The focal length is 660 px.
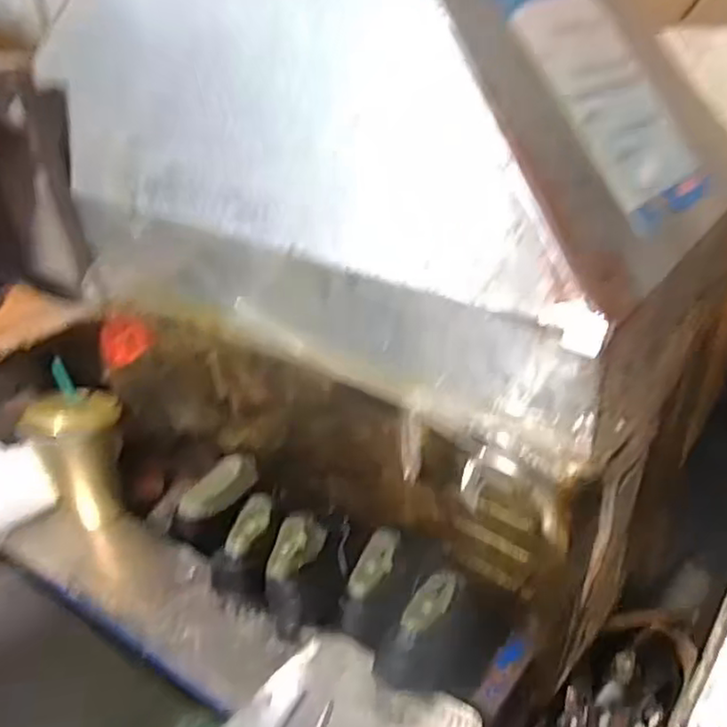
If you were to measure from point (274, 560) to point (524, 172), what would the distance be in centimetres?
51.3

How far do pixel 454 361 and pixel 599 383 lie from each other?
0.478ft

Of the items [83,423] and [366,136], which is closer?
[366,136]

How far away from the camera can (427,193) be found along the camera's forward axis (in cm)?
58.7

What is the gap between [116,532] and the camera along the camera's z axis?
100.1cm

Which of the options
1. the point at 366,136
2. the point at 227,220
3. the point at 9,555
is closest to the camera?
the point at 366,136

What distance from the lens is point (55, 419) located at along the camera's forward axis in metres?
0.94

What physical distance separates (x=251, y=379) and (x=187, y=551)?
0.26 m

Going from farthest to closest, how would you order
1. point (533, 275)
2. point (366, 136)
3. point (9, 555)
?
point (9, 555)
point (366, 136)
point (533, 275)

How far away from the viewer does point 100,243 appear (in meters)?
0.92

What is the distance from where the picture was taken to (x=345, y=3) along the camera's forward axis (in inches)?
23.80

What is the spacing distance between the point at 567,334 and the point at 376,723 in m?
0.45

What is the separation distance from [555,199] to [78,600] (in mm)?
756

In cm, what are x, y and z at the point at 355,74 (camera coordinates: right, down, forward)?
(-0.1, -25.2, 61.1)

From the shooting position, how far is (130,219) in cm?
84.0

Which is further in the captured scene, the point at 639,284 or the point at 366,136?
the point at 366,136

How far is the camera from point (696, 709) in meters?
0.74

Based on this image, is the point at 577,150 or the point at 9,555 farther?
the point at 9,555

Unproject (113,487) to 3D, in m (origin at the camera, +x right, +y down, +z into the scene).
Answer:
(-0.356, 0.187, 1.013)

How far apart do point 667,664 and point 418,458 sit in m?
0.69

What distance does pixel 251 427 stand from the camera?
3.382ft

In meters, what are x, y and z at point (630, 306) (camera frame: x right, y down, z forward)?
(0.228, -0.047, 0.538)

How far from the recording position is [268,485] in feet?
3.49
